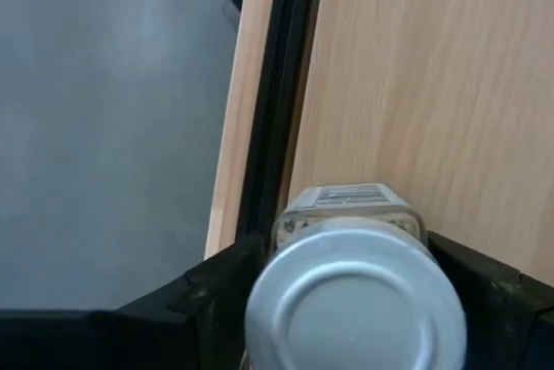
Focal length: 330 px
(1) If this photo were rotated 180 degrees, would the shelf board at [473, 103] end up right of centre?
Solution: No
(2) Which direction of camera yaw, left or right, would bring the shelf board at [473, 103] closer to the middle of the image?
Solution: Right
